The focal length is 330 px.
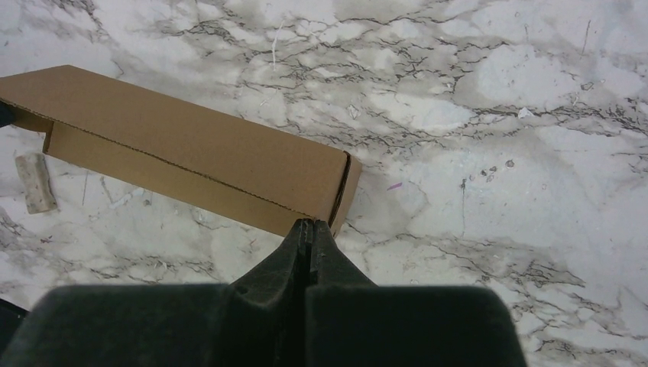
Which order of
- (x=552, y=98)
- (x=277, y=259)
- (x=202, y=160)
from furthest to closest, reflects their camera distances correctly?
(x=552, y=98)
(x=202, y=160)
(x=277, y=259)

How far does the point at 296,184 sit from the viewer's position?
150 millimetres

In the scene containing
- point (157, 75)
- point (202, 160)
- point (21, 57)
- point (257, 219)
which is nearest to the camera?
point (202, 160)

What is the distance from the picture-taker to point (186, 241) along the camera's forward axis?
0.287m

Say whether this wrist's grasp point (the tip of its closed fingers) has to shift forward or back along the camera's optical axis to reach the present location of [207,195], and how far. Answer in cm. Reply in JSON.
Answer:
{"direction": "forward", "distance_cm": 4.3}

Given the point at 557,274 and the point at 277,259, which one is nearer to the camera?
the point at 277,259

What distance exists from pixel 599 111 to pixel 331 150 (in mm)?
197

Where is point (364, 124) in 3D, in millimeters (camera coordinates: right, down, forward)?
(29, -47, 255)

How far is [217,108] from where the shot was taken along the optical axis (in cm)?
27.5

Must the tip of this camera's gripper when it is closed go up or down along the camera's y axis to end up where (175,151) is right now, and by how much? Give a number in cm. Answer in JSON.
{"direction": "up", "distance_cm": 3.5}

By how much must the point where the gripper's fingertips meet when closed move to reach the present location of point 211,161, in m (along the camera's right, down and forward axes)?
(-0.048, -0.030, 0.003)

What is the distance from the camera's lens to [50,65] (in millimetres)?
301

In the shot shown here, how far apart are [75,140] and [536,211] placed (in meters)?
0.306

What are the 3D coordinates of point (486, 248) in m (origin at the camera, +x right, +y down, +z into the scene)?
(0.119, 0.047, 0.245)

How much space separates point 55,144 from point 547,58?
0.324 m

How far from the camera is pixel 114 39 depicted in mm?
288

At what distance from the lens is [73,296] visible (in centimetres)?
3.3

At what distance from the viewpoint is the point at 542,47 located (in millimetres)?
231

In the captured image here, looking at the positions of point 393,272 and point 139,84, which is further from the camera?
point 139,84

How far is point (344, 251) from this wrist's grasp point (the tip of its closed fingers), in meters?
0.121

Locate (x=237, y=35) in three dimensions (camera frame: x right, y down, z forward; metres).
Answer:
(-0.072, -0.122, 0.269)

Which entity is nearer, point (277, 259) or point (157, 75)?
point (277, 259)

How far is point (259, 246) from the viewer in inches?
10.87

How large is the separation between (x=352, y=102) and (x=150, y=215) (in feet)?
0.659

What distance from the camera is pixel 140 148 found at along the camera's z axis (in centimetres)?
15.0

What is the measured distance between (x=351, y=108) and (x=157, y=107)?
5.38 inches

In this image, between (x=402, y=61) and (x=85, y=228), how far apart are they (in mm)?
316
